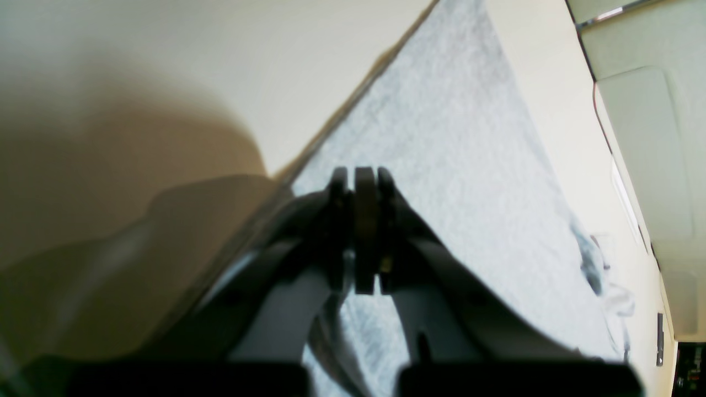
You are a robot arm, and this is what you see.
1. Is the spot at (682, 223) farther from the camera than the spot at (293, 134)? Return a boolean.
true
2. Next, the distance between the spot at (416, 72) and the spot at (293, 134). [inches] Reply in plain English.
~4.4 inches
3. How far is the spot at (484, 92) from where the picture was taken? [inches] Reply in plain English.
10.5 inches, roughly.
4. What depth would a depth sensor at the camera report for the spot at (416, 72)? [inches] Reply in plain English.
8.3 inches, roughly.
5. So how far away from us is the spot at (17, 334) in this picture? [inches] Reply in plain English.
The camera is 3.4 inches from the spot at (17, 334).
